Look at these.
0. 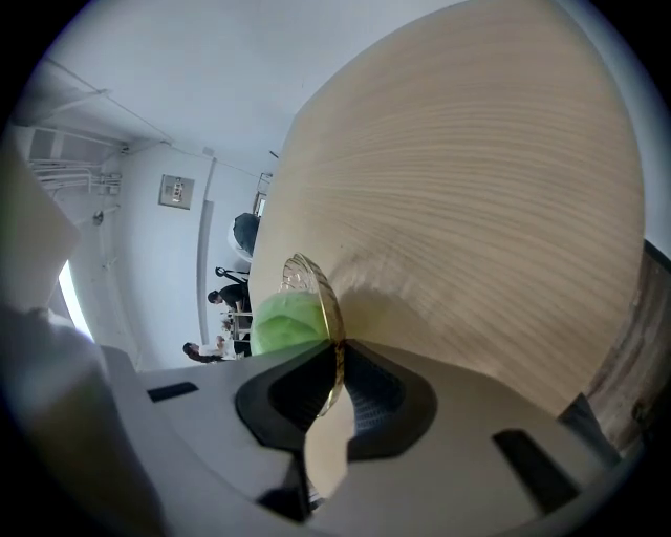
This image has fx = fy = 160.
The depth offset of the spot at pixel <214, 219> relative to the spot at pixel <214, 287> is -0.40 m.
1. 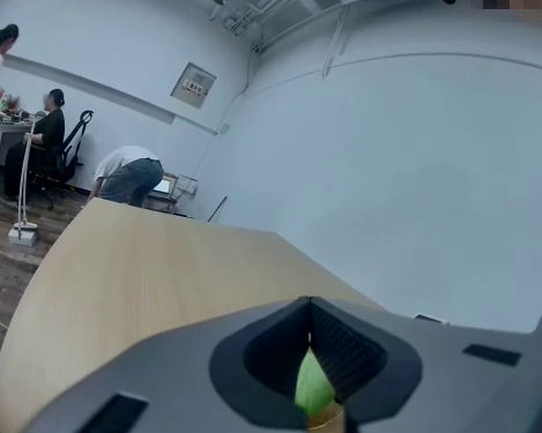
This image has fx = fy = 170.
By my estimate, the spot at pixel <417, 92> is 0.57 m from the camera.
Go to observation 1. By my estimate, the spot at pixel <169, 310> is 0.32 m from the camera.
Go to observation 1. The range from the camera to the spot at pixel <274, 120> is 1.51 m.
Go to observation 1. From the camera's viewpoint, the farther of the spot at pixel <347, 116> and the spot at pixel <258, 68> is the spot at pixel <258, 68>.
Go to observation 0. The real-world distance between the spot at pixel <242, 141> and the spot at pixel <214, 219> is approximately 1.60 m.
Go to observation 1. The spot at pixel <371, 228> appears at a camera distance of 0.70 m.
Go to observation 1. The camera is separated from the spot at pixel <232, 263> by 0.60 m.
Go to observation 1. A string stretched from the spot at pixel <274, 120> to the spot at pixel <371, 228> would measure 1.33 m.
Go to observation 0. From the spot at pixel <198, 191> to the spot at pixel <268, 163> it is 1.29 m.
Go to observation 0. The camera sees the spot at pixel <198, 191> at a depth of 1.84 m.
